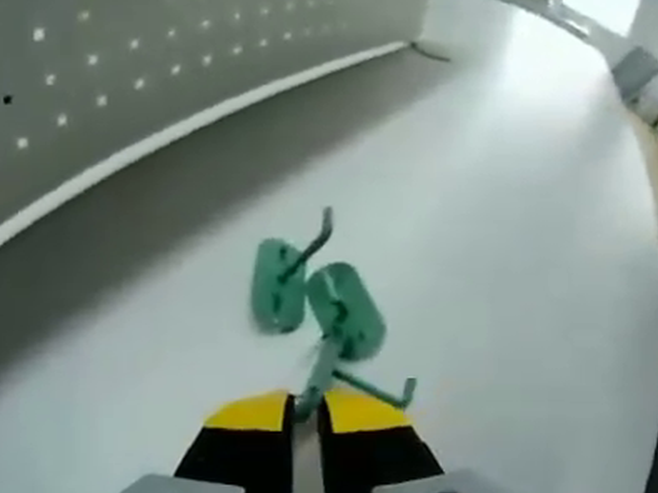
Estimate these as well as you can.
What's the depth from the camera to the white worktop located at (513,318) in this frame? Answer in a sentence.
I'd estimate 16.8 cm.
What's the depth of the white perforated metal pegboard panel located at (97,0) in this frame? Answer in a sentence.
I'd estimate 11.5 cm.
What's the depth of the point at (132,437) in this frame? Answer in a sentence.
I'd estimate 10.7 cm.
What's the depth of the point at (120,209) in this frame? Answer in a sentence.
I'd estimate 17.4 cm.
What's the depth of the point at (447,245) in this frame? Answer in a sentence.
I'd estimate 19.3 cm.
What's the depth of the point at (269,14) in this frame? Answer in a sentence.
I'd estimate 21.3 cm.
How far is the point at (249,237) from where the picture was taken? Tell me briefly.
Maybe 17.7 cm.
